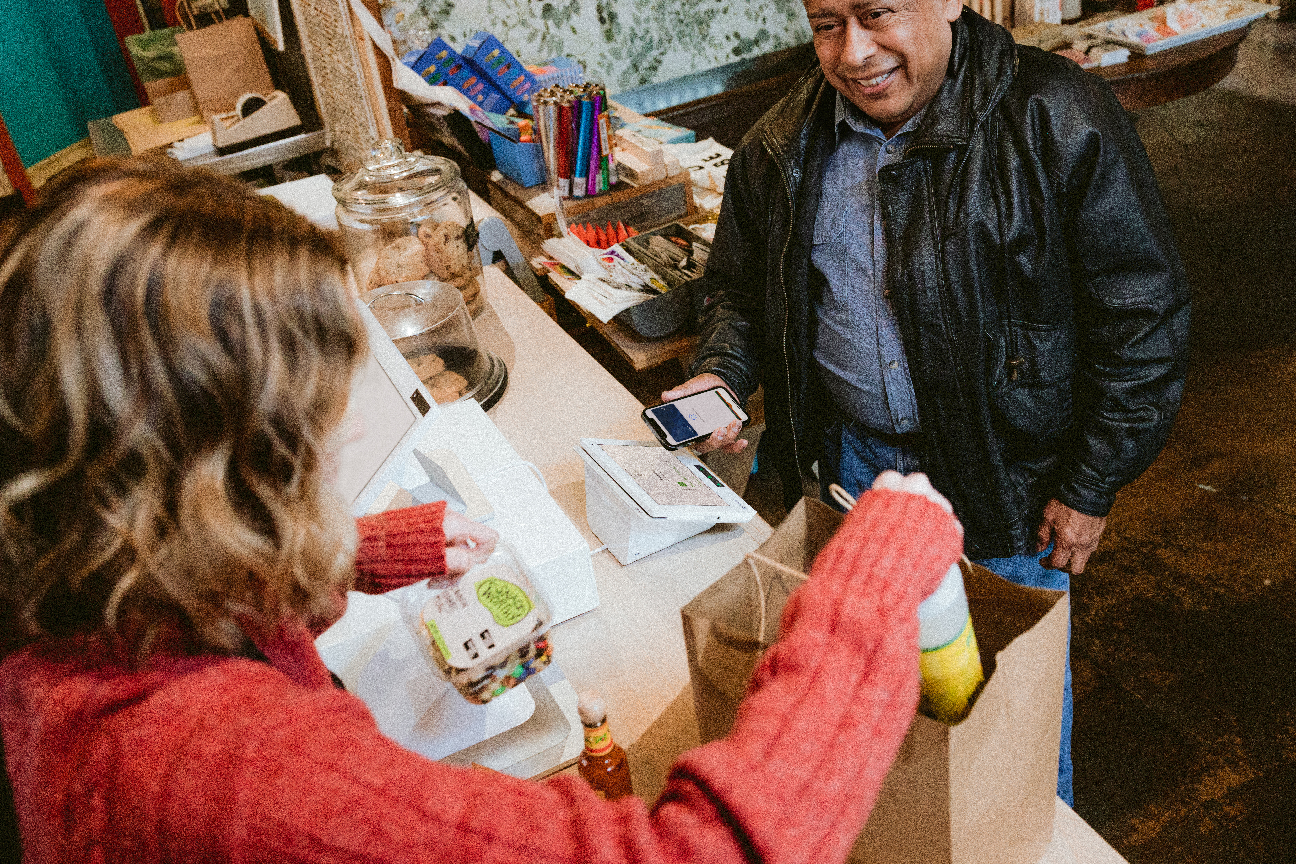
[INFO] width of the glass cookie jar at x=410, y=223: 0.6ft.
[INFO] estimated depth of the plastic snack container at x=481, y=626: 2.7ft.
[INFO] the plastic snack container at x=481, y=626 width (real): 0.4ft.
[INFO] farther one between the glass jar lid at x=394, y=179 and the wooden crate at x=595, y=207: The wooden crate.
